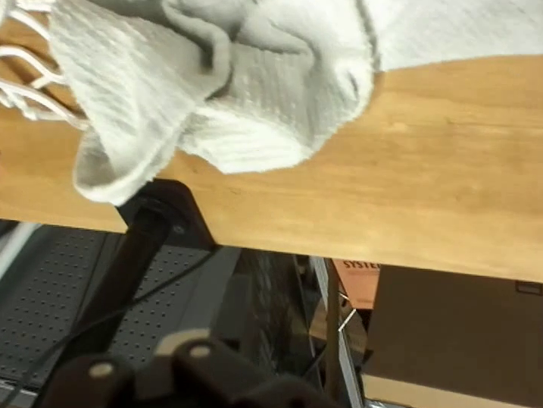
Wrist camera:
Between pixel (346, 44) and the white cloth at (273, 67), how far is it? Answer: The distance separating the white cloth at (273, 67) and pixel (346, 44) is roughly 3.9cm.
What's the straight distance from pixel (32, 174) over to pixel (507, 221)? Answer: Between pixel (32, 174) and pixel (507, 221), the distance is 38.6cm.
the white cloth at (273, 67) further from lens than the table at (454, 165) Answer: No.
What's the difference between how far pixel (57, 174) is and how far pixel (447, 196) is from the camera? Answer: Measured from the camera, pixel (57, 174) sits behind pixel (447, 196) by 11.8cm.
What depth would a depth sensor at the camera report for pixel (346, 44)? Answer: By my estimate, pixel (346, 44) is 27.5cm from the camera.
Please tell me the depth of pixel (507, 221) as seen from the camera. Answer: Pixel (507, 221) has a depth from the camera of 36.3cm.
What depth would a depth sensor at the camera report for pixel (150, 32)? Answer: The depth of pixel (150, 32) is 25.7cm.
